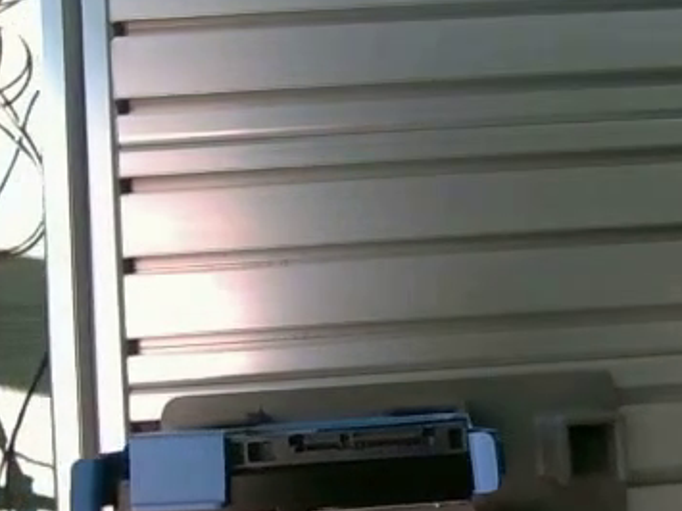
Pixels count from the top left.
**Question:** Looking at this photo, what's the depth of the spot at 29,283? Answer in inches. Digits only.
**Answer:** 49.2

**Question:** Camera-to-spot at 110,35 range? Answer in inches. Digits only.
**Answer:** 15.8

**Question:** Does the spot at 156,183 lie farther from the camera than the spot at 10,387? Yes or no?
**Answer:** No.

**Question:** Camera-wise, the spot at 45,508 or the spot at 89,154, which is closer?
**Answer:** spot at 89,154

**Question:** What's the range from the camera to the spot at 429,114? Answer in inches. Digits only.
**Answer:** 15.2

